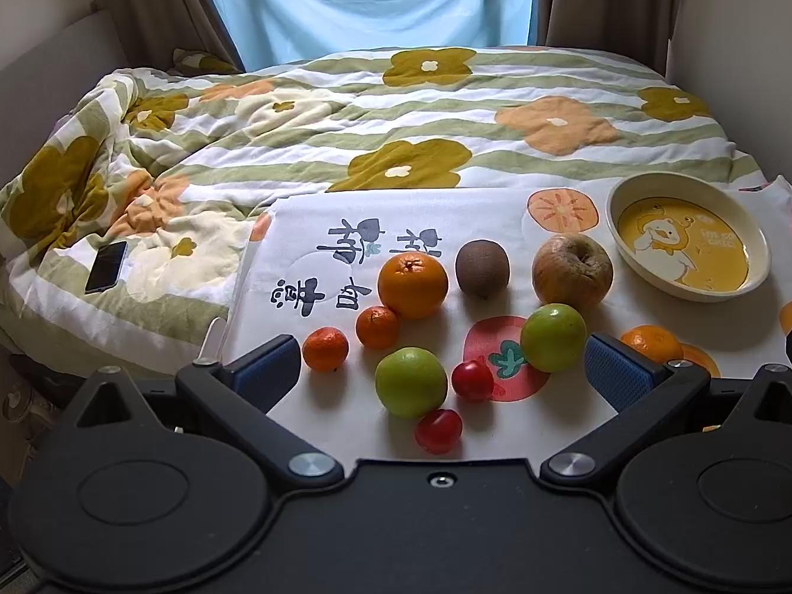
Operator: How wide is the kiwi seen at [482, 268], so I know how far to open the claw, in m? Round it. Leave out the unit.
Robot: 0.05
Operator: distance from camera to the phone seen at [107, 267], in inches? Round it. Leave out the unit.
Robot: 27
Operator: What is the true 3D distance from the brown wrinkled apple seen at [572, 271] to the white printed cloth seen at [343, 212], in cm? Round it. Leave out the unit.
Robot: 27
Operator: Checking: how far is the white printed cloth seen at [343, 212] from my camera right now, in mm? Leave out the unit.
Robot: 495
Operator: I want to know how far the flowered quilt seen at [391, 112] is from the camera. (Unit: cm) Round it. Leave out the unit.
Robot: 107
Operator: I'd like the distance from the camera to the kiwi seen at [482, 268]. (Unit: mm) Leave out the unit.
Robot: 382
